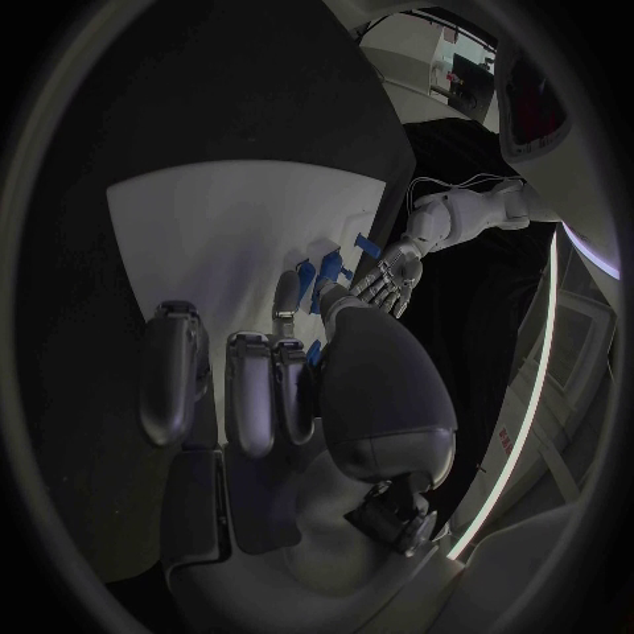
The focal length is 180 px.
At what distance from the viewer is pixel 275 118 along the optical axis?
0.249 feet

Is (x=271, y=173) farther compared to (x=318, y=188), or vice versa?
(x=318, y=188)

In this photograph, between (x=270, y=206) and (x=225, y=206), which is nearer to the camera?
(x=225, y=206)

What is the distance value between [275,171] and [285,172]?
10 millimetres

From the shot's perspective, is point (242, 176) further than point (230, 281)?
No

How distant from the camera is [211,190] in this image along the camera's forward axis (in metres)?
0.069

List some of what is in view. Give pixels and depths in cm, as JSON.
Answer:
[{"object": "board", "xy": [225, 225], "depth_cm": 8.5}]

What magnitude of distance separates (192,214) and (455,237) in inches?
20.23

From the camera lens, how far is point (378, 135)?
0.188 m

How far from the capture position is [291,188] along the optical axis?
114mm

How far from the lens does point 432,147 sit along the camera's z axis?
0.841 meters

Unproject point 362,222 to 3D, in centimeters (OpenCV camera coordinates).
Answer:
(8.9, -13.2, 29.0)

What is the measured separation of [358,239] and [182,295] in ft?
0.840

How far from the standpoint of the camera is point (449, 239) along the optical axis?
359 millimetres

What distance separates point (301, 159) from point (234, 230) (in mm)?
64

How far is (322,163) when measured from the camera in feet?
0.421

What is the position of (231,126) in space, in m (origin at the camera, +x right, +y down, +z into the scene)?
(-0.038, -0.072, 0.061)

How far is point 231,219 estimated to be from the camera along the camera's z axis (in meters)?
0.087
